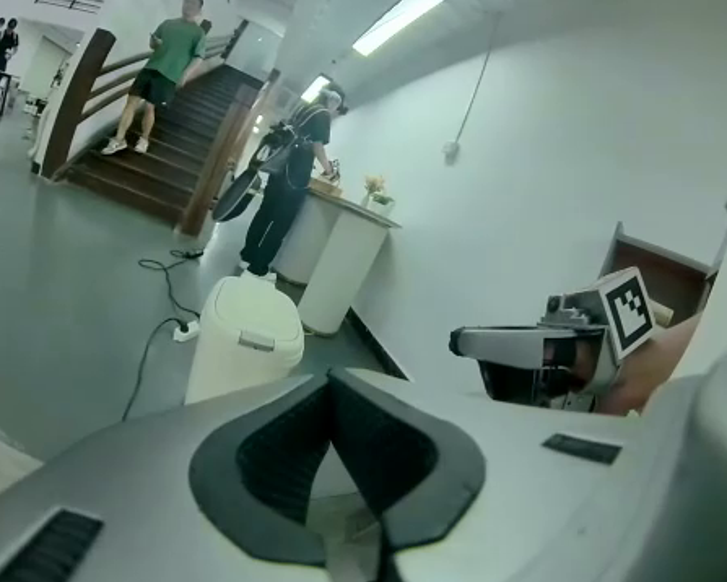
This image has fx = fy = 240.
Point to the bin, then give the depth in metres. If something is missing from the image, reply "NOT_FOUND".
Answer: x=246, y=338, 0.4 m
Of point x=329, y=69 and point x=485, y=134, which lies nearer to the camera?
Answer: point x=485, y=134
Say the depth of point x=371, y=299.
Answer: 1.8 m
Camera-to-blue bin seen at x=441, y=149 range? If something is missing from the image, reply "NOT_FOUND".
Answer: NOT_FOUND
